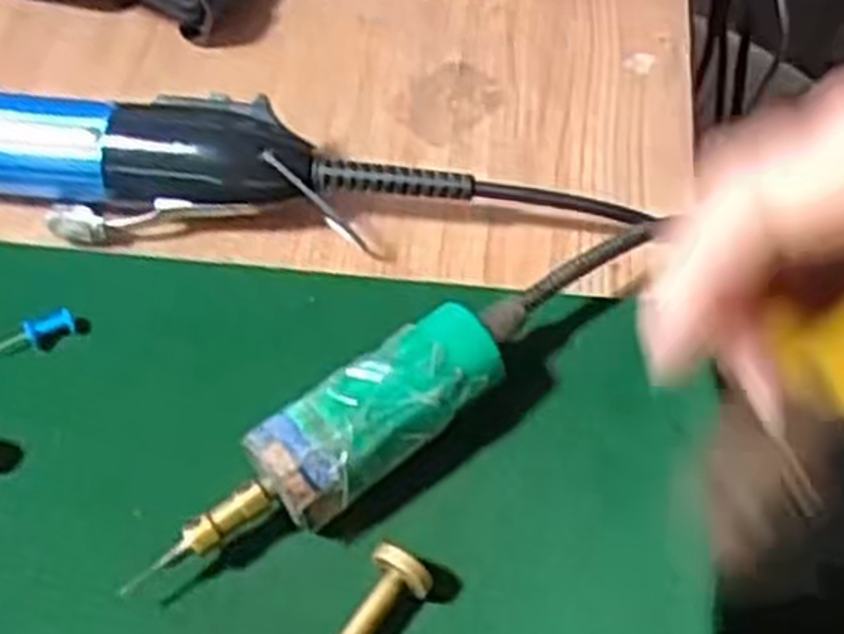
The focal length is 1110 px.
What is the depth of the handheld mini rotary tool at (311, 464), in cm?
27.9
